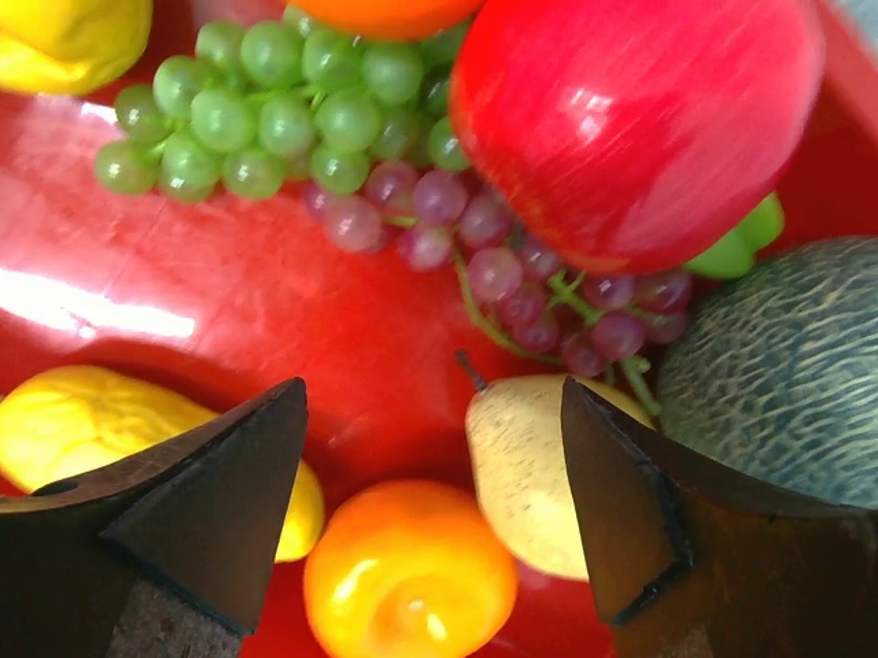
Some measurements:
1. Locate any fake fruits with one point.
(631, 124)
